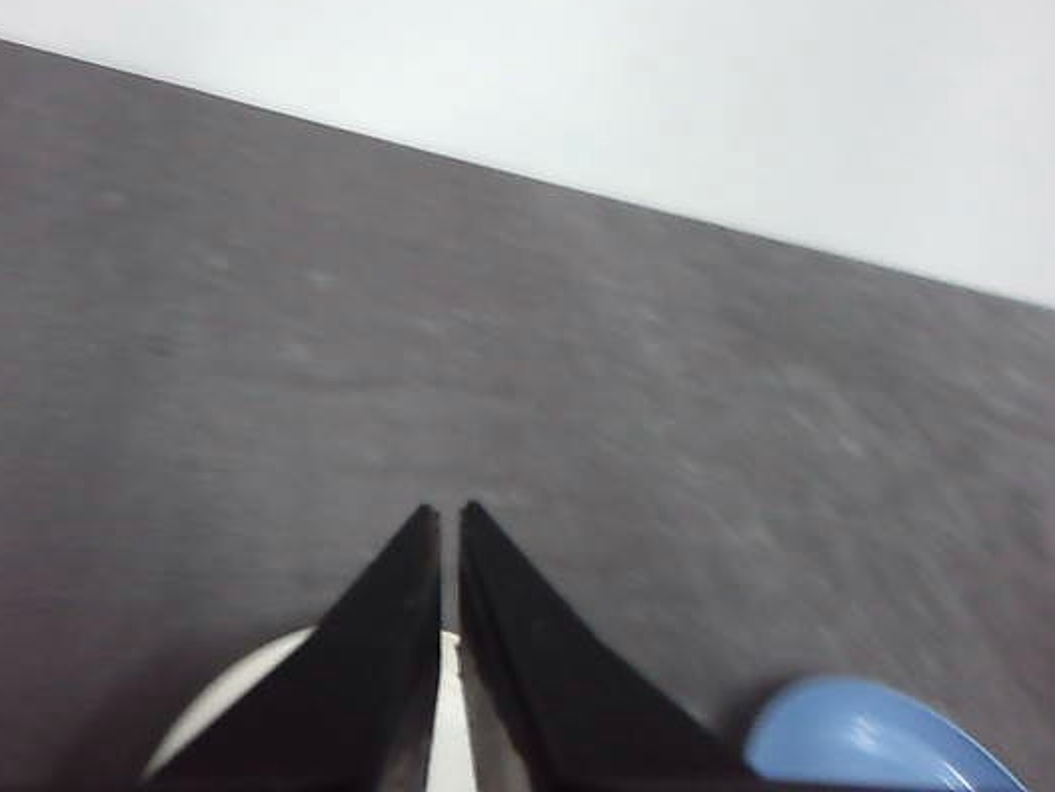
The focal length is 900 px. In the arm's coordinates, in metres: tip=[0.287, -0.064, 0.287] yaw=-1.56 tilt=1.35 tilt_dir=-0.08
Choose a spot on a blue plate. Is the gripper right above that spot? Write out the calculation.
Blue plate: pixel (832, 727)
Going straight down, the gripper lands: below the image
Gap right in the image ≈ 0.295 m
Gap up in the image ≈ 0.176 m
Image right, in the arm's axes = (cos(yaw), sin(yaw)) = (cos(-1.56), sin(-1.56)) = (0.011, -1.000)
Image up, in the arm's axes = (-sin(yaw), cos(yaw)) = (1.000, 0.011)
Move = gap right × image right + gap up × image up = 0.295 × (0.011, -1.000) + 0.176 × (1.000, 0.011) = (0.179, -0.293) m
Target = tip + move = (0.287, -0.064) + (0.179, -0.293) = (0.466, -0.357) m
Distance to move = √(0.179² + (-0.293)²) = 0.343 m
Lined up (within 0.02 m)? 0.343 ≥ 0.02, so no
